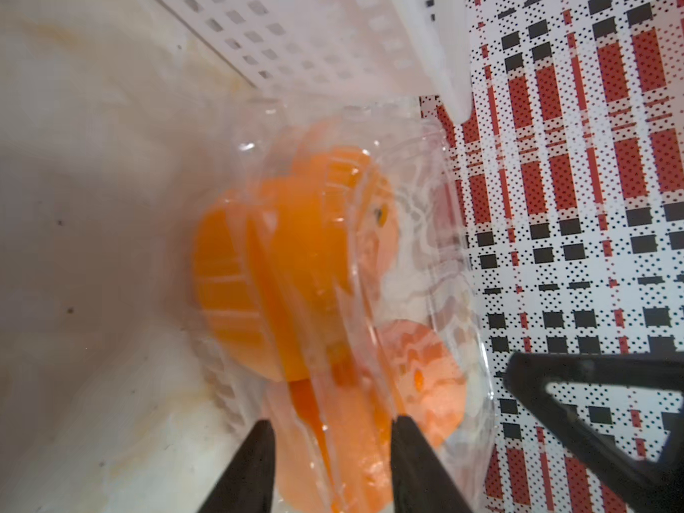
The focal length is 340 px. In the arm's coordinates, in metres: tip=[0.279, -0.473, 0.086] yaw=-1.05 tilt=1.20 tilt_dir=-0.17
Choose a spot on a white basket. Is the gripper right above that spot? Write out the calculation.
White basket: pixel (341, 21)
Going straight down, the gripper lands at: (174, 418)
Error right in the picture ≈ -0.011 m, after correcting for the viewing angle (in raw pixels, the point is right of the landing spot)
Error up in the picture ≈ 0.128 m
Picture right, in the arm's axes = (cos(yaw), sin(yaw)) = (cos(-1.05), sin(-1.05)) = (0.498, -0.867)
Picture up, in the arm's axes = (-sin(yaw), cos(yaw)) = (0.867, 0.498)
Move = error right · picture right + error up · picture up = -0.011 · (0.498, -0.867) + 0.128 · (0.867, 0.498) = (0.105, 0.073) m
Target = tip + move = (0.279, -0.473) + (0.105, 0.073) = (0.384, -0.400) m
Length of the move = √(0.105² + 0.073²) = 0.128 m
Lined up (within 0.02 m)? 0.128 ≥ 0.02, so no
